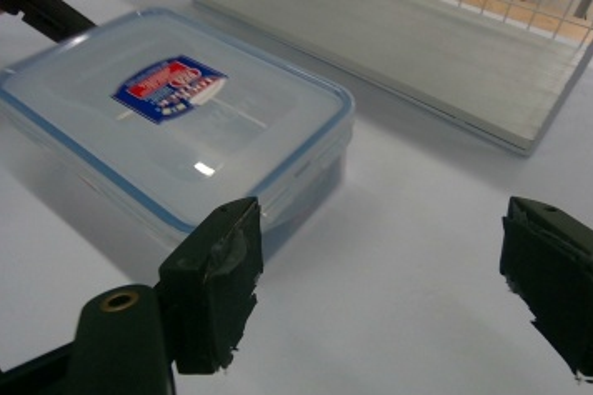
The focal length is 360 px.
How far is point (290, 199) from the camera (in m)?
0.186
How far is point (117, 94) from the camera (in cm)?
20.1
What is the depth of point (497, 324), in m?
0.200
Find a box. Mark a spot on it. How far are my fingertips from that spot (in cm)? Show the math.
Where the fingertips would meet: pixel (379, 220), depth ≈ 11.2 cm
Box: pixel (189, 122), depth ≈ 19.0 cm
Ahead = object depth − fingertip depth = 19.0 − 11.2 = 7.8 cm
Right of the fingertips ≈ -9.4 cm
Down from the fingertips ≈ -4.7 cm
Straight-line distance = √(ahead² + right² + down²) = √(7.8² + (-9.4)² + (-4.7)²) = 13.1 cm
